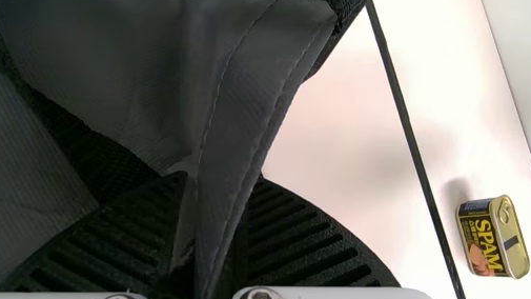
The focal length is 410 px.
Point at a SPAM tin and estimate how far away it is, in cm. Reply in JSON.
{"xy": [496, 252], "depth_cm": 48.5}
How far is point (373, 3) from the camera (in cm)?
52.2
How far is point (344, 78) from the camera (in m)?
0.462
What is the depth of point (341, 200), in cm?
42.1
